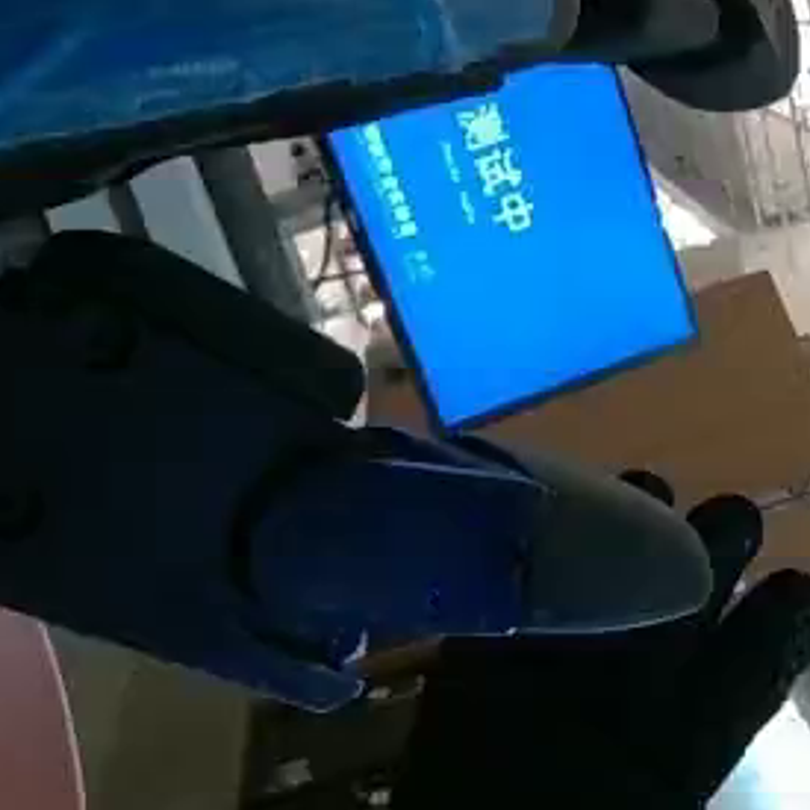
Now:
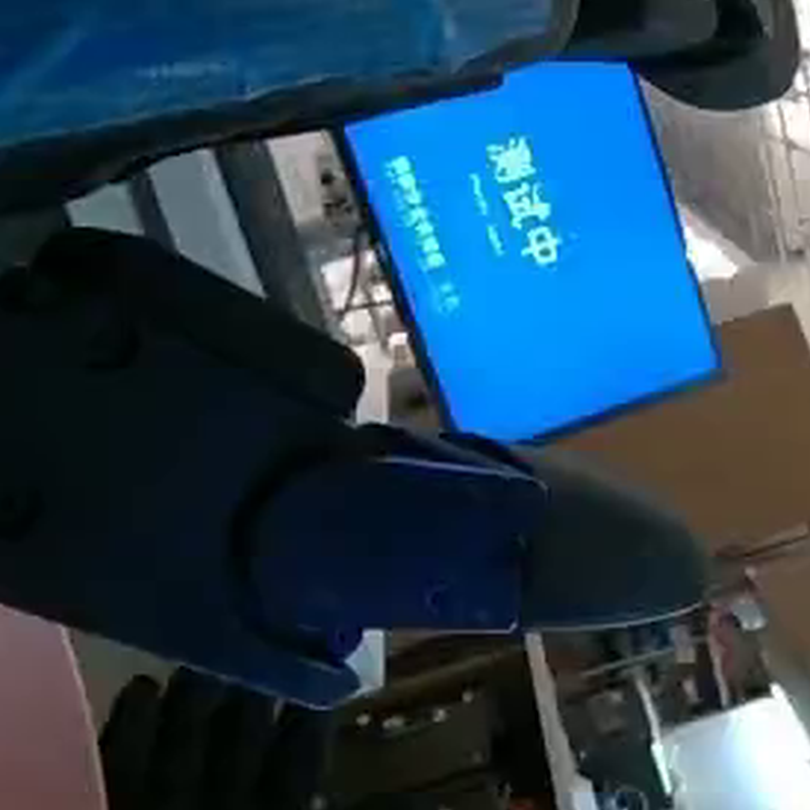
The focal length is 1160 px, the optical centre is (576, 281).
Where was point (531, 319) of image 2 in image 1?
[506, 287]
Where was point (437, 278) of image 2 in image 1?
[410, 246]
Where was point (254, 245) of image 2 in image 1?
[225, 217]
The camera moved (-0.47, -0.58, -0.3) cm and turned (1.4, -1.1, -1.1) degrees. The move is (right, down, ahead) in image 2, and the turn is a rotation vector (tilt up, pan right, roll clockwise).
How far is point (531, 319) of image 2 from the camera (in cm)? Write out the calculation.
In image 1: (506, 287)
Lens distortion: small
Corrected for the turn = (506, 287) rotated by (-1.4, 1.1, 1.1) degrees = (528, 314)
Parallax in y = 314 − 319 = -5 px, too small to triangulate
Estimated depth ≈ 146.7 cm
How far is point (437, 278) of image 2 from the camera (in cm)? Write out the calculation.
In image 1: (410, 246)
Lens distortion: small
Corrected for the turn = (410, 246) rotated by (-1.4, 1.1, 1.1) degrees = (433, 271)
Parallax in y = 271 − 278 = -7 px, too small to triangulate
Estimated depth ≈ 143.0 cm
